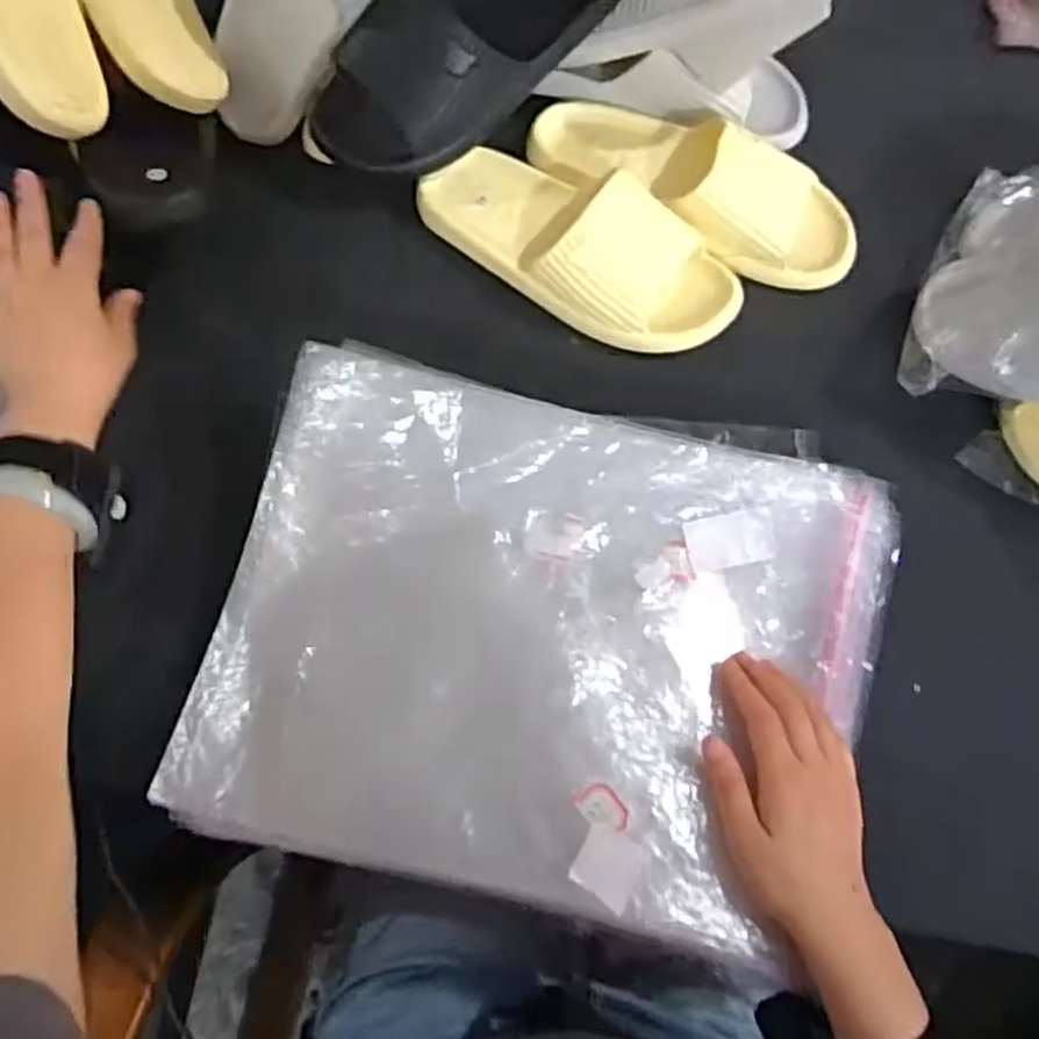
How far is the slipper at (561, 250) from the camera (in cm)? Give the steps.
Edges: (462, 156), (723, 332)
True size parallel to the image plane ≈ 23.2 cm
Size in the image = sqrt((723 - 462)^2 + (332 - 156)^2) = 315 px
Focal length ≈ 820 px
Depth = focal length * true size / size in the image = 820 * 23.2 / 315 = 60.4 cm
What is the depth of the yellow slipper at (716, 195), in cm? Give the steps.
Edges: (553, 104), (853, 265)
True size parallel to the image plane ≈ 26.1 cm
Size in the image = sqrt((853 - 553)^2 + (265 - 104)^2) = 340 px
Depth = focal length * true size / size in the image = 820 * 26.1 / 340 = 62.9 cm
